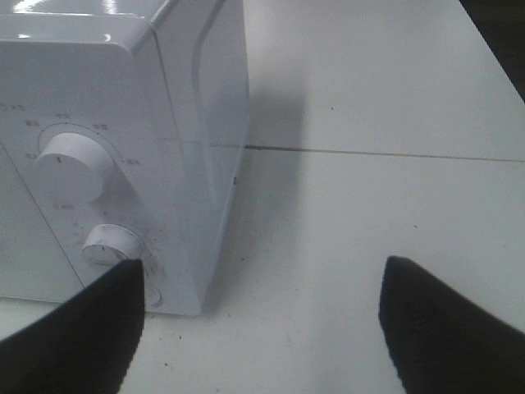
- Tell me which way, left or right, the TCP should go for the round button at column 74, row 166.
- left
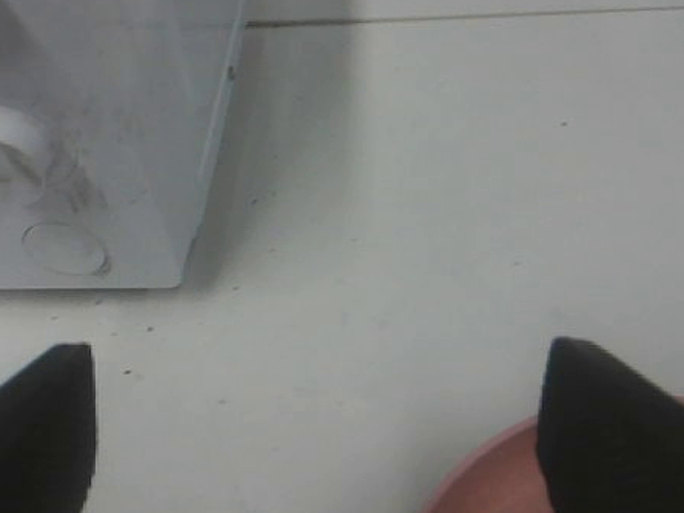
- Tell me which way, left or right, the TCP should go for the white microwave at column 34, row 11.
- left
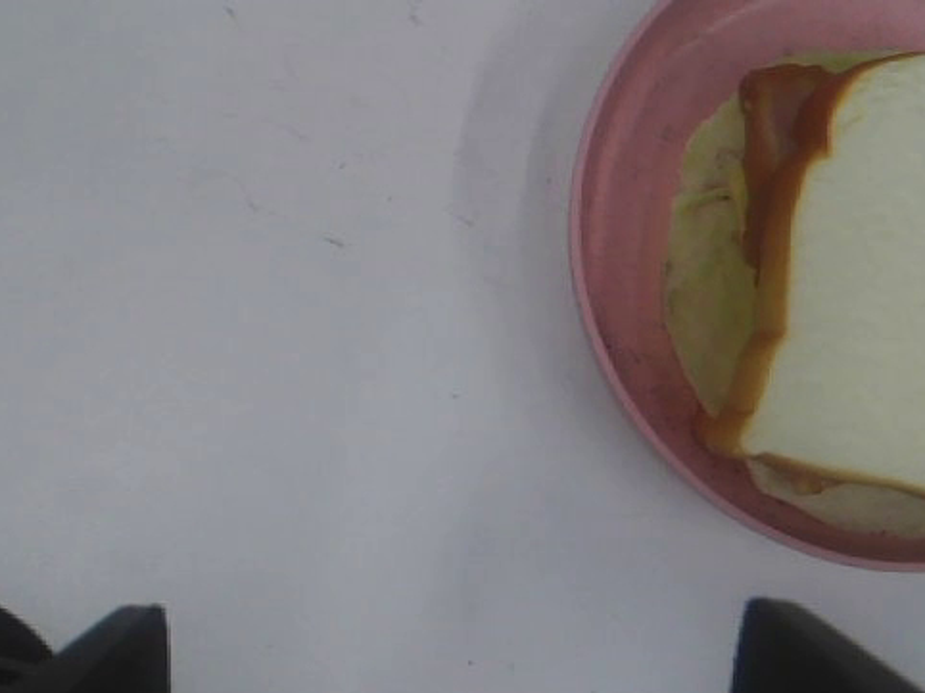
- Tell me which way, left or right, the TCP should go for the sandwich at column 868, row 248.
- right
